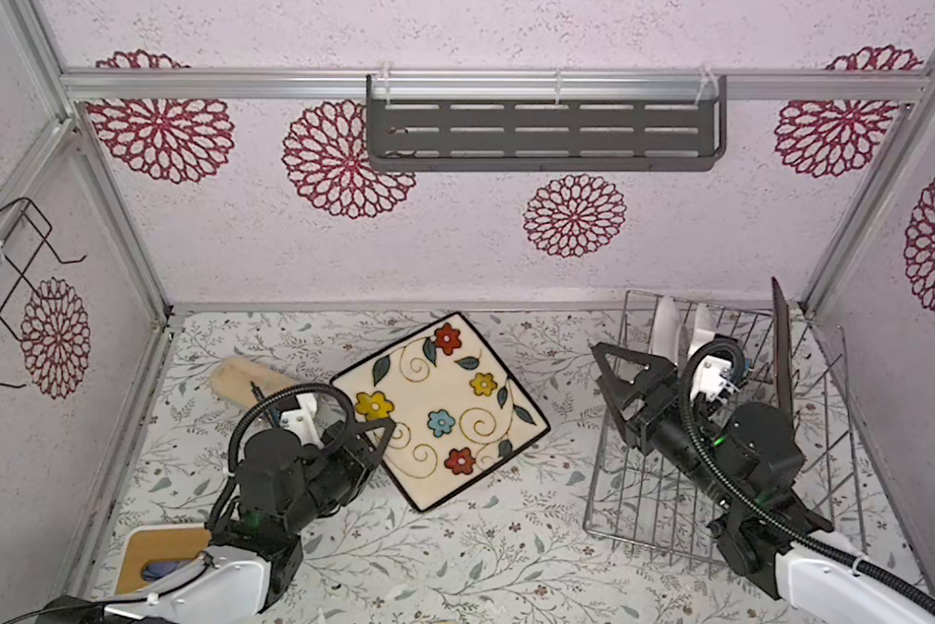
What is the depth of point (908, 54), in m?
0.933
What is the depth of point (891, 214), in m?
1.079
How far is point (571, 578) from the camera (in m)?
0.921
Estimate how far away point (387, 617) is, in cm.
89.0
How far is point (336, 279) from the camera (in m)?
1.227
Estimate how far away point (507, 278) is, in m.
1.246
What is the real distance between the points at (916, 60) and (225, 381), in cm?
109.5
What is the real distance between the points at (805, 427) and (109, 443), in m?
1.104
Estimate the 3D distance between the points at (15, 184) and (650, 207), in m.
0.908
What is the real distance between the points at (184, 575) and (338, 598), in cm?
37.0
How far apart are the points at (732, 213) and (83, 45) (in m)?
0.989
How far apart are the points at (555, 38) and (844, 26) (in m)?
0.379
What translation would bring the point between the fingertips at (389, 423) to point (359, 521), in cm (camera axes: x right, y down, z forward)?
-5.3, 14.6, 11.1
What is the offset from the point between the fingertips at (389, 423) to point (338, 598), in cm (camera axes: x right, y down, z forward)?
-7.1, 23.2, 3.9
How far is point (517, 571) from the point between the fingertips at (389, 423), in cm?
27.0
